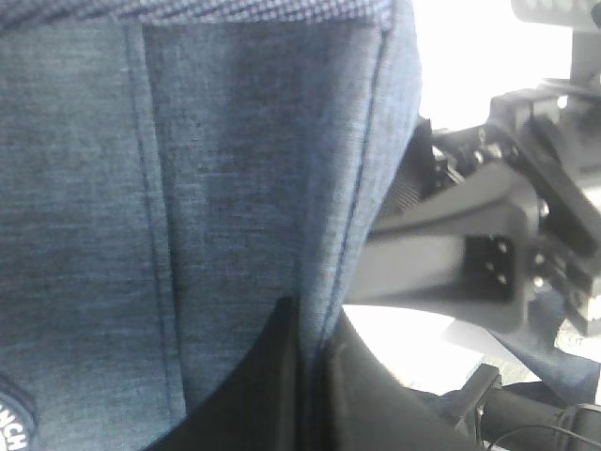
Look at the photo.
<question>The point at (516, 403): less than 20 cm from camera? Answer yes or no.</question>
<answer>No.</answer>
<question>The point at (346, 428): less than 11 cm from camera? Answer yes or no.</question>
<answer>Yes.</answer>
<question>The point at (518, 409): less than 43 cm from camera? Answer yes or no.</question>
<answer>No.</answer>
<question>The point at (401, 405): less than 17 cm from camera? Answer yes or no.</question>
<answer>Yes.</answer>
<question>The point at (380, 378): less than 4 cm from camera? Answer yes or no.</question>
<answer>No.</answer>
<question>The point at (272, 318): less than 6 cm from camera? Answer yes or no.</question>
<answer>No.</answer>
